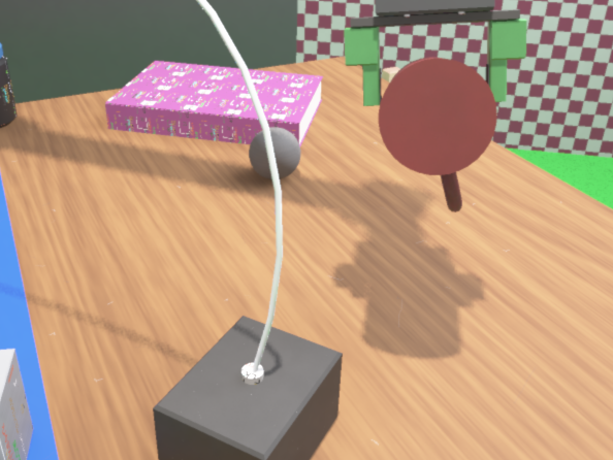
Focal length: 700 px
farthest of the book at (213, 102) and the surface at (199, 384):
The book at (213, 102)
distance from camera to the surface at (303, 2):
281.2 centimetres
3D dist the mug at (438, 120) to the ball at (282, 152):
33.3 centimetres
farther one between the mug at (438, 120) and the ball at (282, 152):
The ball
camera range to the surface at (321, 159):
81.0 centimetres
